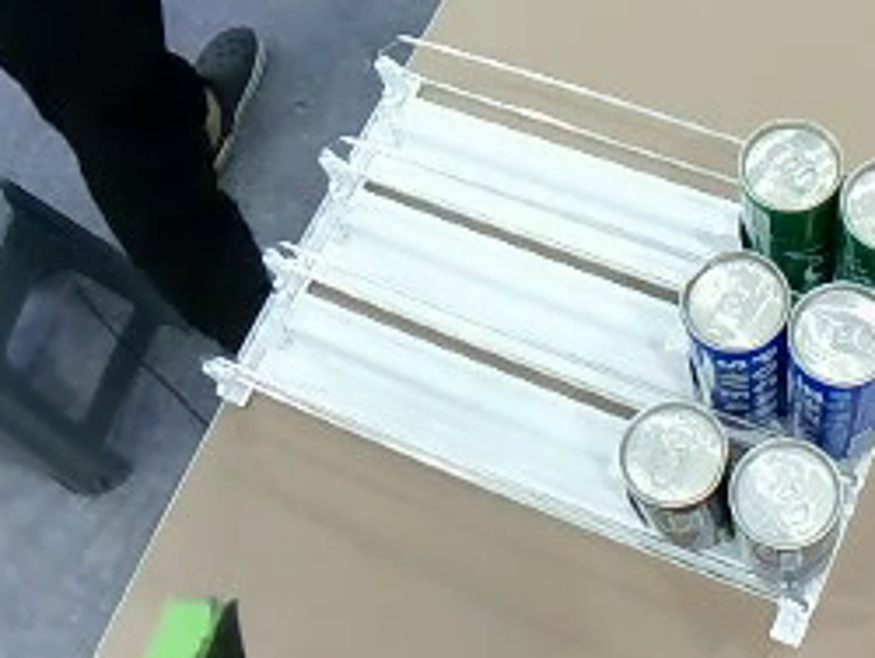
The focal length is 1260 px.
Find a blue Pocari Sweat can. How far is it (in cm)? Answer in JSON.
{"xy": [740, 299], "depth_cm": 58.5}
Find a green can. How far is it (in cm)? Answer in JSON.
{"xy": [785, 162], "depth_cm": 61.4}
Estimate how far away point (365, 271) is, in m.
0.774
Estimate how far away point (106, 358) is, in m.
1.780
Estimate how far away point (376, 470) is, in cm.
72.4
